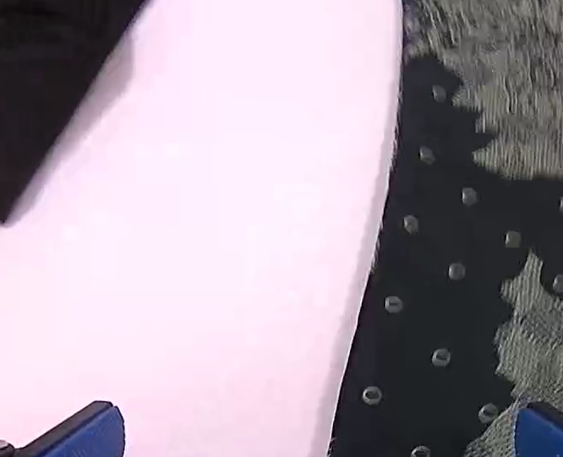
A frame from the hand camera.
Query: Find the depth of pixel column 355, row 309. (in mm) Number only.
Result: 190
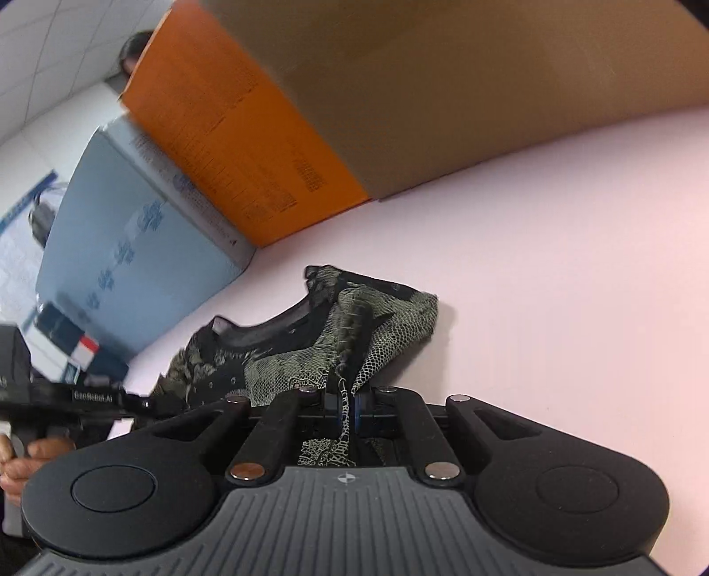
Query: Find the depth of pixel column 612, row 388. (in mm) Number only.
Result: 86
